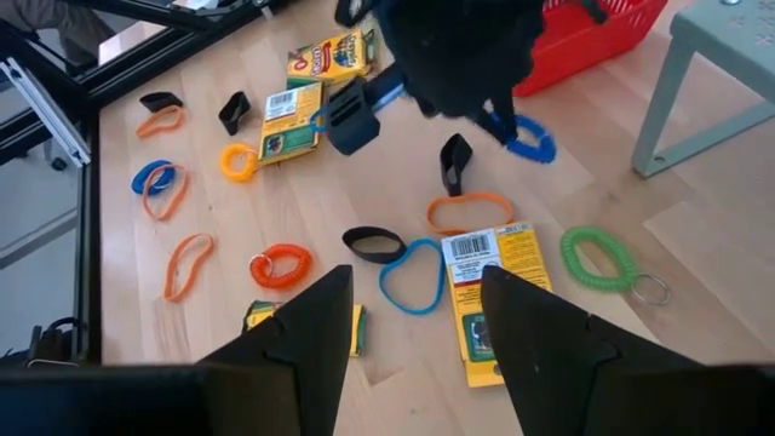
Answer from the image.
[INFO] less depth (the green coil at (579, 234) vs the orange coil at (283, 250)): green coil
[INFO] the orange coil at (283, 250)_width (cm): 5.3
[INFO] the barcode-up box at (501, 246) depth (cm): 30.0
